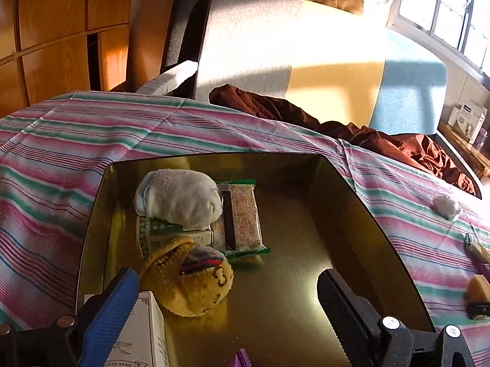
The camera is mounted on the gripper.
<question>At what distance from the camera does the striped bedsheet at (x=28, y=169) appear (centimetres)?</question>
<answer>31.2 cm from the camera.</answer>
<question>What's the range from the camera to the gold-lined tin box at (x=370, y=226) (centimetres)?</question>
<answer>Depth: 23.5 cm.</answer>
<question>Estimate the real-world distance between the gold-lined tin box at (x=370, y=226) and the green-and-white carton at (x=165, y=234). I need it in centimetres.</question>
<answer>About 21.2 cm.</answer>
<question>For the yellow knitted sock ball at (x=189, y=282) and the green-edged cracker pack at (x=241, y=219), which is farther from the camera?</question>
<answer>That's the green-edged cracker pack.</answer>
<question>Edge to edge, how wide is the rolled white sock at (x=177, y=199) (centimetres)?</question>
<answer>Best guess: 5.1 cm.</answer>
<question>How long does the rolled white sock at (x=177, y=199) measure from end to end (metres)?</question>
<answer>0.078 m or so.</answer>
